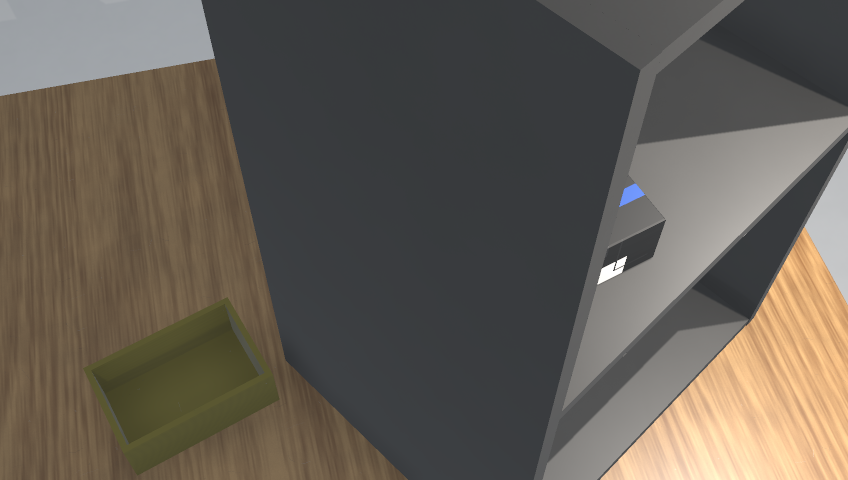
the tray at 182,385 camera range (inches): 31.1
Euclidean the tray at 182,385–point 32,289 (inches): 6.3
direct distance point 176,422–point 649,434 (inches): 13.8
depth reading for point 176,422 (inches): 28.8
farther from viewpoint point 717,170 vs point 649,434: point 649,434
